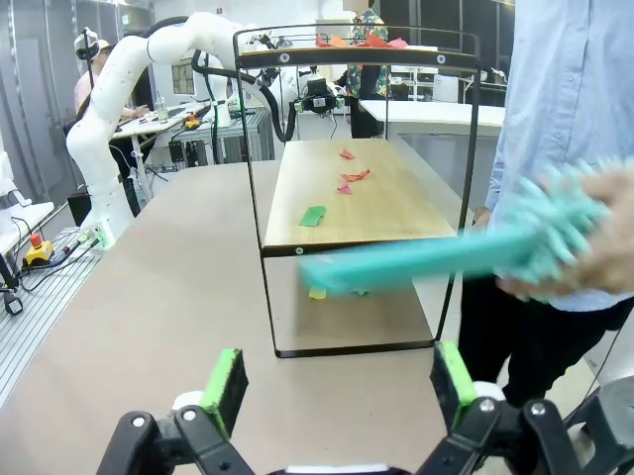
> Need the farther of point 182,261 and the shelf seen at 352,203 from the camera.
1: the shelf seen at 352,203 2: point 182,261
2: point 182,261
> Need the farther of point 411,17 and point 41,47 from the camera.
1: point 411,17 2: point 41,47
1: point 411,17
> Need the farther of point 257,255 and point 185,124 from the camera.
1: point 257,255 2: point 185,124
2: point 185,124
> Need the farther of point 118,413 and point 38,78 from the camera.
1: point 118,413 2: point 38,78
2: point 38,78
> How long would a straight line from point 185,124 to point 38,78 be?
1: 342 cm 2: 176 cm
2: 176 cm
